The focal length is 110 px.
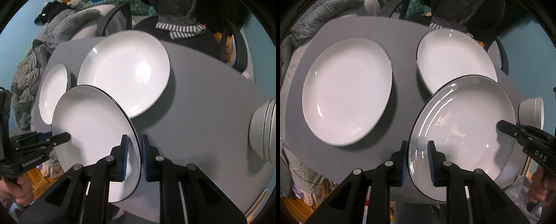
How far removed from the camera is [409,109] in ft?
0.527

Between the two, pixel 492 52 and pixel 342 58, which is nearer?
pixel 342 58

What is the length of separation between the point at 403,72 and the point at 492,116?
15.5cm

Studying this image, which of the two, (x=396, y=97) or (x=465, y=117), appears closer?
(x=465, y=117)

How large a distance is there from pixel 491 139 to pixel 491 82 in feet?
0.283

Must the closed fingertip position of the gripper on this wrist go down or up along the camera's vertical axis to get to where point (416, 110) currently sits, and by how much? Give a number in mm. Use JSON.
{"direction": "up", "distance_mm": 43}

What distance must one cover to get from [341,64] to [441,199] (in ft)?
0.830

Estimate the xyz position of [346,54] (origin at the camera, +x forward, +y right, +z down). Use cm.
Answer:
(12.4, -11.9, -10.4)

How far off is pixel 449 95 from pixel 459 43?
14.0cm

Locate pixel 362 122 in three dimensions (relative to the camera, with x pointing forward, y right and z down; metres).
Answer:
(0.133, -0.077, 0.007)

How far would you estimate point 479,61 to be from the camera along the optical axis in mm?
171

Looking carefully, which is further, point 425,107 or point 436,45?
point 436,45

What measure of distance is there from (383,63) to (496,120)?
0.179m

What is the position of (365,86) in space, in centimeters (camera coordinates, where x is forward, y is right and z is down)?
(13.9, -7.8, -4.4)

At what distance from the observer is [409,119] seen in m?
0.161

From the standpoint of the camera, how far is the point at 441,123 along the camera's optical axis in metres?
0.120

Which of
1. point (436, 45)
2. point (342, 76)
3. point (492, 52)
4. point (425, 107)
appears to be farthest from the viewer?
point (492, 52)

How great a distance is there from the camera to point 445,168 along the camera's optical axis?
0.068m

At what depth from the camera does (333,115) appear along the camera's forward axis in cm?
12.9

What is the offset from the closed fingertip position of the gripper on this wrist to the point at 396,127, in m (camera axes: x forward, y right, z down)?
(0.026, -0.032, -0.018)

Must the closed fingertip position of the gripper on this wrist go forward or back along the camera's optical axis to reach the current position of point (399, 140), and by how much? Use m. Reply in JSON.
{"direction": "forward", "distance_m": 0.027}

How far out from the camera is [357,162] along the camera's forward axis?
144 mm

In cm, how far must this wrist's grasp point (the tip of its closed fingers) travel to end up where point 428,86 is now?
7.5

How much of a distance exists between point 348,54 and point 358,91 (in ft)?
0.237

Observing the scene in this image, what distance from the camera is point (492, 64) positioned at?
0.522ft

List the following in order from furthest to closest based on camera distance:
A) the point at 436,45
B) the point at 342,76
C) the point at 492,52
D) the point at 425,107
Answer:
1. the point at 492,52
2. the point at 436,45
3. the point at 342,76
4. the point at 425,107

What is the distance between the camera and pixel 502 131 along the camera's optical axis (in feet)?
0.390
